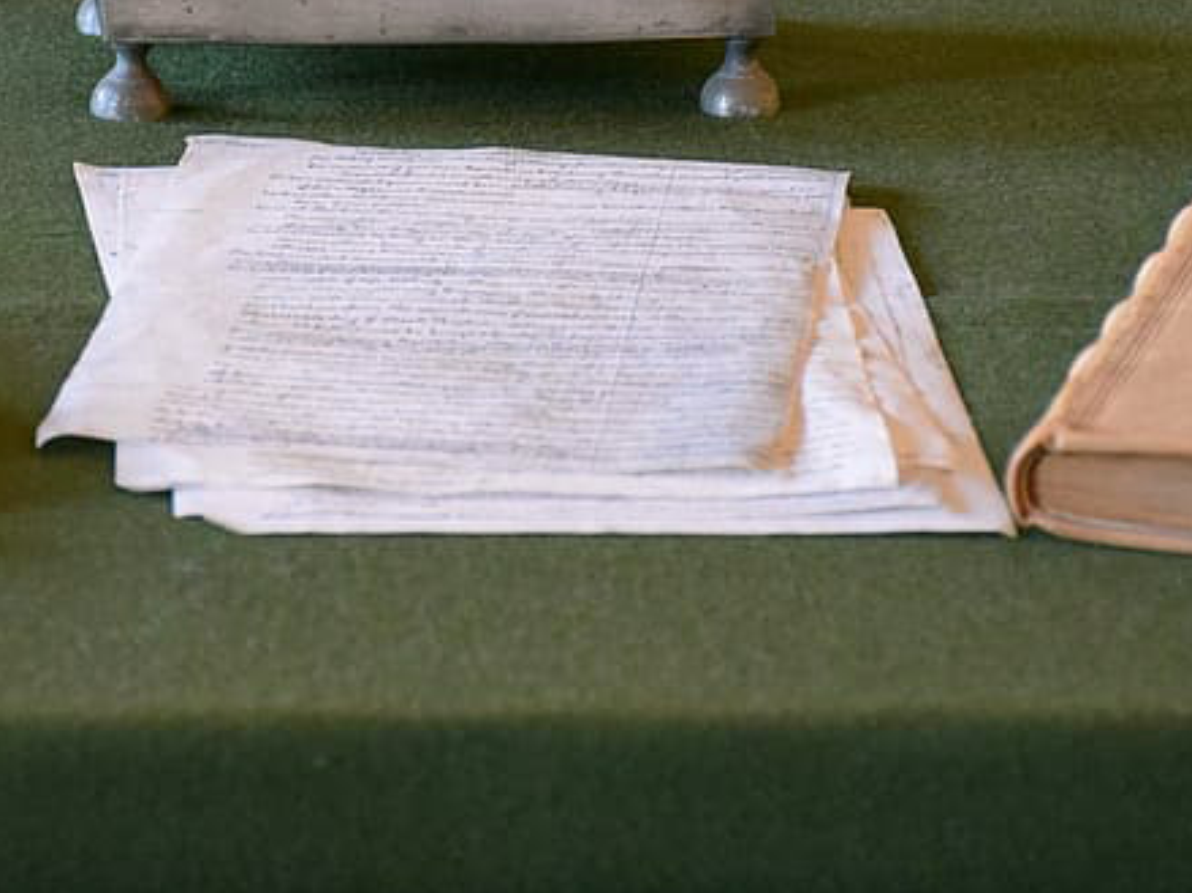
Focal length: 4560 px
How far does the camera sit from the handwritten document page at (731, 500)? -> Roughly 119.2cm from the viewpoint.
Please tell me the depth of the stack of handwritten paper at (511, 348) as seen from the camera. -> That's 127.0cm.
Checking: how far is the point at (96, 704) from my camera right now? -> Roughly 110.2cm from the viewpoint.
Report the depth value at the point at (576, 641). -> Maybe 112.7cm.
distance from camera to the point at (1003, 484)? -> Somewhere near 120.3cm.
